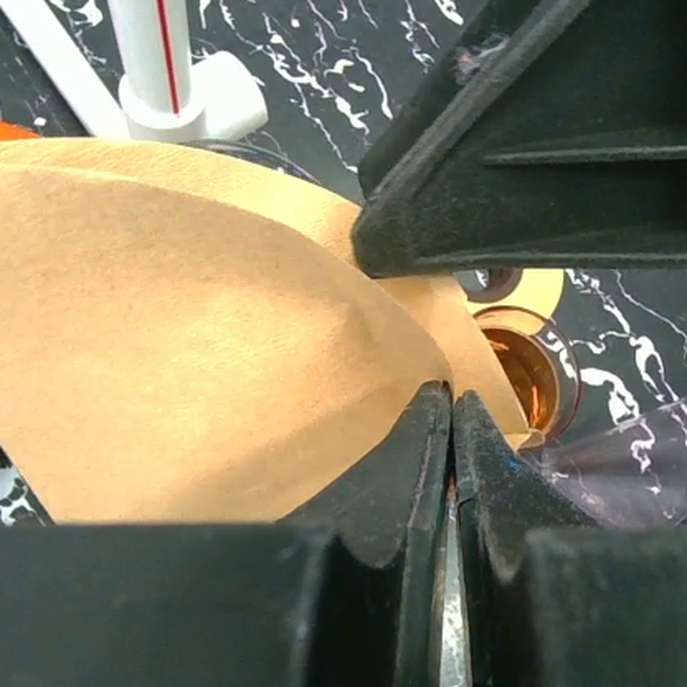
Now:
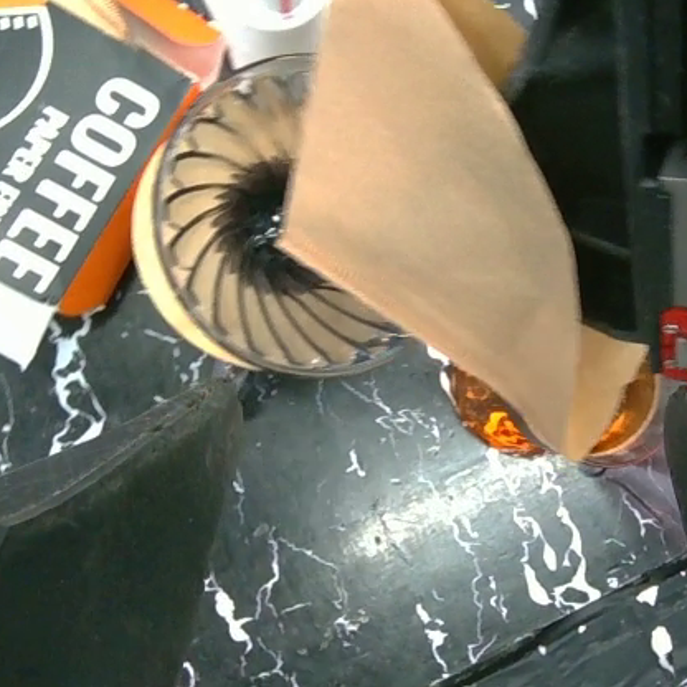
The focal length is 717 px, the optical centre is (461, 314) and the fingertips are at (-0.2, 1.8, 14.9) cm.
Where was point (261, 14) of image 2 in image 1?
[153, 117]
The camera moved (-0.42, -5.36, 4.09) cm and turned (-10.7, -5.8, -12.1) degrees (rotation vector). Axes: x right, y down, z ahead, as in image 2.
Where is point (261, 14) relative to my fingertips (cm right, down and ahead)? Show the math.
In image 1: (153, 117)
Lens distortion: small
Without the rotation = (153, 117) rotated by (10.7, 5.8, 12.1) degrees = (278, -83)
Shift in y = -83 - 14 = -97 px
Pixels from centre = -83 - 314 = -397 px
Depth = (focal length × move down - pixels from centre × move ahead) / shift = (717 × (-5.36) - (-397) × 4.09) / (-97) = (-3843.12 - (-1623.73)) / (-97) = -2219.39 / (-97) = 22.9 cm
Right of the camera = (x - centre x) × depth / focal length = (261 - 461) × 22.9 / 717 = -6.4 cm
Down from the camera = (y - centre y) × depth / focal length = (14 - 314) × 22.9 / 717 = -9.6 cm
From the fingertips = (right, down, depth) - fingertips = (-6.4, -9.6, 22.9) - (-0.2, 1.8, 14.9) = (-6.2, -11.4, 8.0) cm
Between the fingers? no
